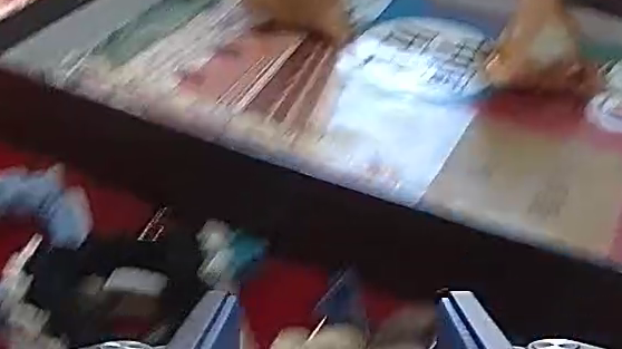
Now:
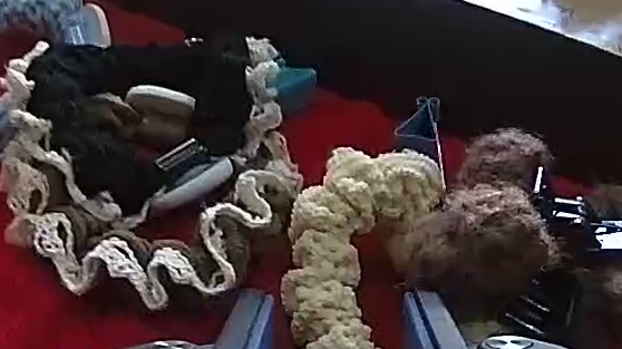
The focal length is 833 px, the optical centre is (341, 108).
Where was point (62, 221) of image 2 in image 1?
out of view
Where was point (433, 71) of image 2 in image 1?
[363, 247]
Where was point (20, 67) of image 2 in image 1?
[16, 265]
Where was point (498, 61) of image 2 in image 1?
[416, 240]
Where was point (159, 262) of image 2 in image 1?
out of view
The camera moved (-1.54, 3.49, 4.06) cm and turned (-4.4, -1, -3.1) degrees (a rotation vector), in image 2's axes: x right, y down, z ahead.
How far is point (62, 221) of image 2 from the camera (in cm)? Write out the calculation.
Same point in image 1: out of view, so can't triangulate
Depth ~ 17.2 cm
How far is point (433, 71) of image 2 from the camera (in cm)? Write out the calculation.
Same point in image 1: (363, 247)
Lens distortion: small
With the camera's turn undone = (363, 247) rotated by (4.4, 1, 3.1) degrees = (372, 183)
Disparity in y = 183 - 71 = 112 px
Pixels from centre = 183 - 108 = 75 px
Depth = (focal length * move down - pixels from centre * move ahead) / disparity = (833 * 3.49 - 75 * 4.06) / 112 = (2907.17 - 304.5) / 112 = 2602.67 / 112 = 23.2 cm
